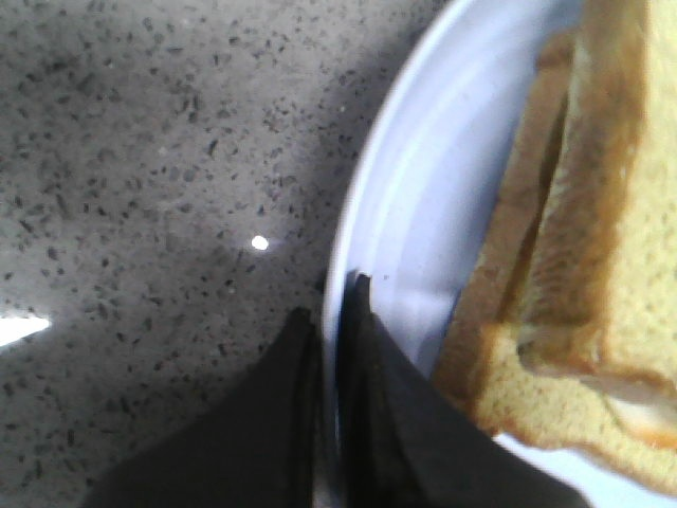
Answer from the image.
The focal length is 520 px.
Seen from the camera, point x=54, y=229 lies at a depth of 11.5 centimetres.
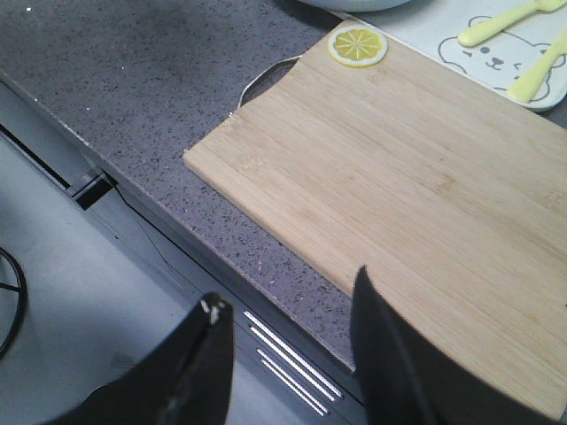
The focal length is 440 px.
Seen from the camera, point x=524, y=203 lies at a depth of 34.5 centimetres.
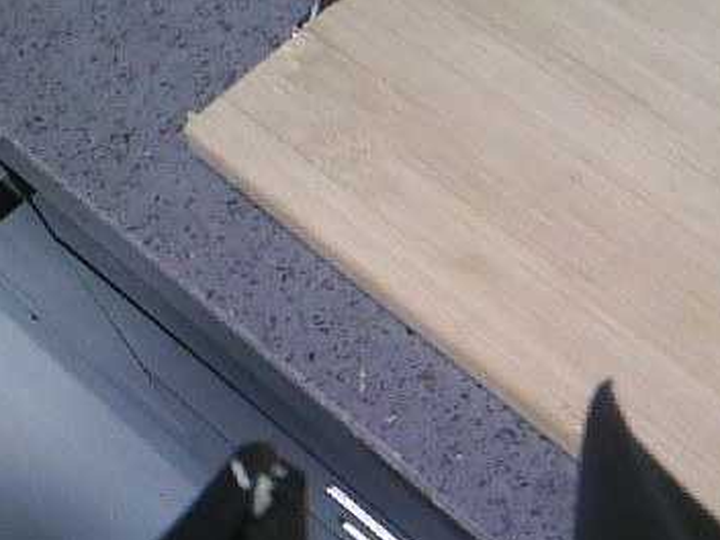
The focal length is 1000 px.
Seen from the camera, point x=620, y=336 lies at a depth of 32.6 centimetres.
